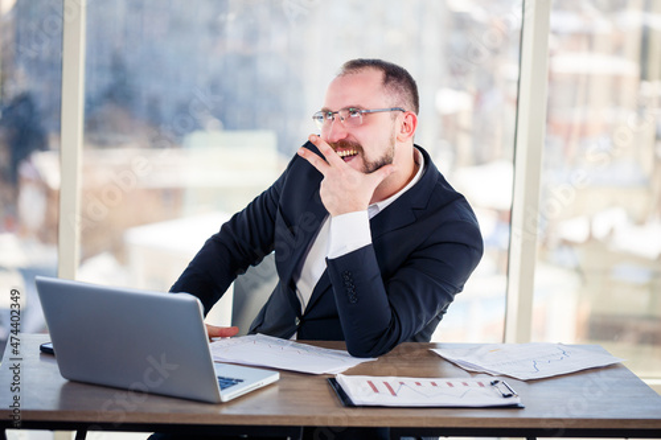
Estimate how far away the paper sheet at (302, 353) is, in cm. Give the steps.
Endpoints: (213, 339), (375, 360)
Real span ≈ 36.1 cm
Apparent span = √((375 − 213)² + (360 − 339)²) = 163 px
Focal length ≈ 1570 px
Distance = focal length × real span / apparent span = 1570 × 36.1 / 163 = 347.7 cm
